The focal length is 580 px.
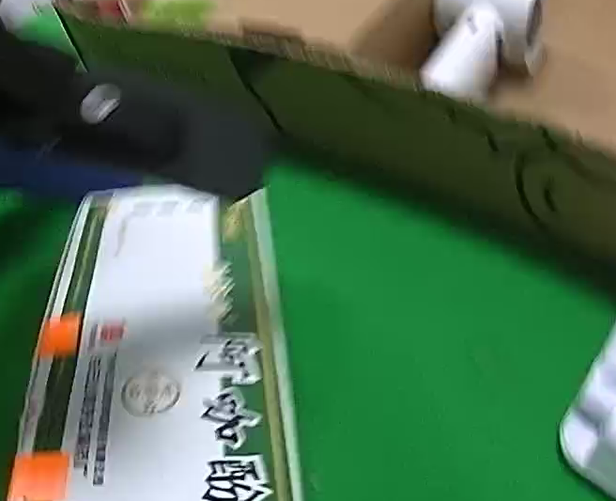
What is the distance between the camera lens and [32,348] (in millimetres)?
191

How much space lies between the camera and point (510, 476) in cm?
15.1

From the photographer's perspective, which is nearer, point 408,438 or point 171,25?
point 408,438

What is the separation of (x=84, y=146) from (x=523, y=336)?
0.156 meters

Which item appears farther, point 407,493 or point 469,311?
point 469,311

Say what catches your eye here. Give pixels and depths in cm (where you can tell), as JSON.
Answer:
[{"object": "long white-and-green medicine box", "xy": [162, 483]}, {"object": "white hair dryer", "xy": [482, 23], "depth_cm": 27.3}, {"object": "low cardboard tray", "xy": [547, 173], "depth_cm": 20.6}]

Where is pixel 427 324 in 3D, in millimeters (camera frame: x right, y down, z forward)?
(42, 25, 197)

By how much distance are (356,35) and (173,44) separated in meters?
0.088

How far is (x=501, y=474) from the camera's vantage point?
152 mm

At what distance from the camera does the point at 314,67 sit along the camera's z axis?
0.758ft

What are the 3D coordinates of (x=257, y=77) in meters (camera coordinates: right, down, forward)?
(-0.021, -0.079, 0.254)

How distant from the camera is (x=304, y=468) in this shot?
15.2 cm

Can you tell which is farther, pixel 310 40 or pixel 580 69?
pixel 580 69

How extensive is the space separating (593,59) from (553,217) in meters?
0.181

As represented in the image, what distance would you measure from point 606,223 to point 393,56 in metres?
0.124

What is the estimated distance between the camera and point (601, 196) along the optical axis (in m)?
0.197

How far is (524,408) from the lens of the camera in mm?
170

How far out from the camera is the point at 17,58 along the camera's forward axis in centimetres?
8.8
